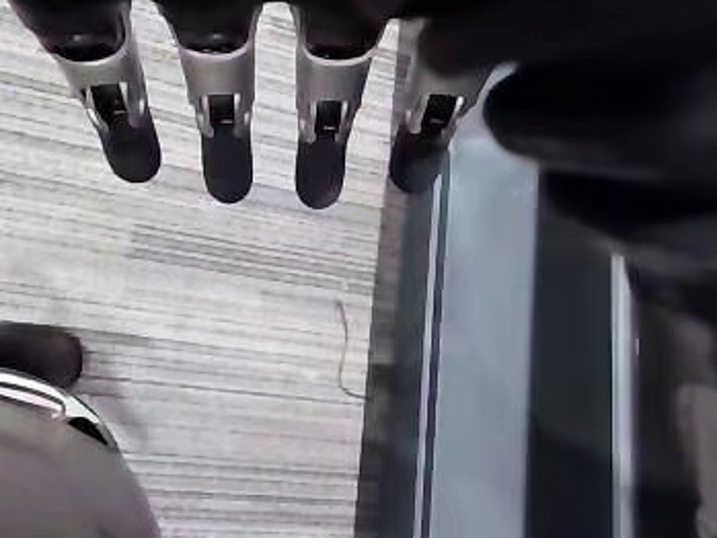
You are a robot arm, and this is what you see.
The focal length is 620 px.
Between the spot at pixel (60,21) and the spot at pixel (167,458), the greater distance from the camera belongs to the spot at pixel (167,458).
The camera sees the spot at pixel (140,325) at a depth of 580 millimeters.
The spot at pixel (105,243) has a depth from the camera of 579 millimeters.
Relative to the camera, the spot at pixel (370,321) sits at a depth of 673 millimeters.
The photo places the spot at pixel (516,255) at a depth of 592 millimeters.
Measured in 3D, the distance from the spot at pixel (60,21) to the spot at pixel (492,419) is 510 millimeters.
